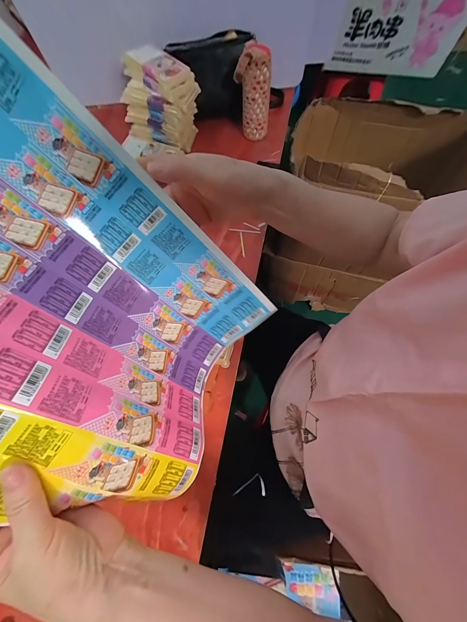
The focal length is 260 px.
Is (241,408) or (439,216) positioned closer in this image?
(439,216)

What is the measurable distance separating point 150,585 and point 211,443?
18.5cm

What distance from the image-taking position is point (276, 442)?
0.410 m

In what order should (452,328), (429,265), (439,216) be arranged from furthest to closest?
(439,216) → (429,265) → (452,328)

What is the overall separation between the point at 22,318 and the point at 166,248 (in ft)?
0.472

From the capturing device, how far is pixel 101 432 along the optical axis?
0.722 ft

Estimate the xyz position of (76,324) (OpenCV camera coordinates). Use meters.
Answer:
(-0.149, 0.013, 0.246)

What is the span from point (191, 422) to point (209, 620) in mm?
154

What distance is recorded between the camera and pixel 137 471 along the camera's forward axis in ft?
0.784

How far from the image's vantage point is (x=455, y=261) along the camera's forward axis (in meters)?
0.212

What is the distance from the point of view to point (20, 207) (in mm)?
227

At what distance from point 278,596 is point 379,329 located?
11.01 inches

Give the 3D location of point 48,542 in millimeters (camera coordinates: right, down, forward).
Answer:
(-127, 160, 178)

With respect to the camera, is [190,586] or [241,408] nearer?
[190,586]

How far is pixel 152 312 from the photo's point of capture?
307 mm

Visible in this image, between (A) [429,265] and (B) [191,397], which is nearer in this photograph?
(A) [429,265]

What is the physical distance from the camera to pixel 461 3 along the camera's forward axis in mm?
1038

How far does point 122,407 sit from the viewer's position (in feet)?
0.791

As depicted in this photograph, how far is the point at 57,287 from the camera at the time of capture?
0.793 feet

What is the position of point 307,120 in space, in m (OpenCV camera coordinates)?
(0.246, -0.628, 0.852)

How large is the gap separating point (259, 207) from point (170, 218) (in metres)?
0.099

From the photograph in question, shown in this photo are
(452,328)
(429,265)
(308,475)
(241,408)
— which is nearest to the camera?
(452,328)

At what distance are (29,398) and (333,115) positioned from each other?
102.8cm
